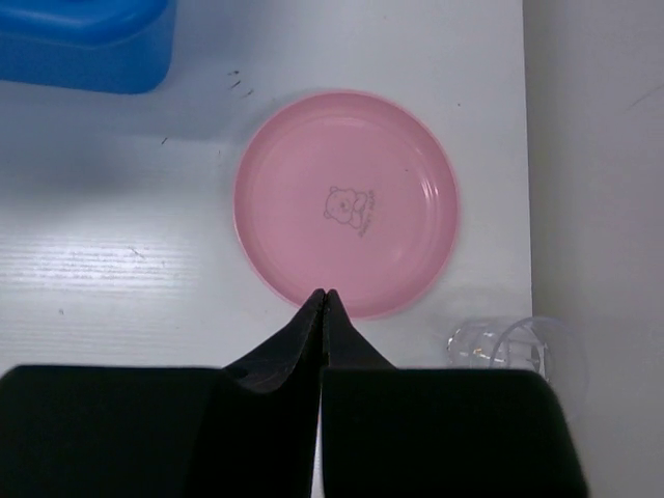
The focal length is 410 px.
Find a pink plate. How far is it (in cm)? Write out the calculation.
Position in the image: (347, 201)
Edges: (236, 178), (456, 226)
Size in pixels = √((456 - 236)² + (226 - 178)²) = 225 px
Actual size ≈ 19.7 cm
Depth = focal length × actual size / size in pixels = 410 × 19.7 / 225 = 35.9 cm
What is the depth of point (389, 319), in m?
0.367
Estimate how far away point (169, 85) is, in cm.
34.8
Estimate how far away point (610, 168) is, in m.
0.349
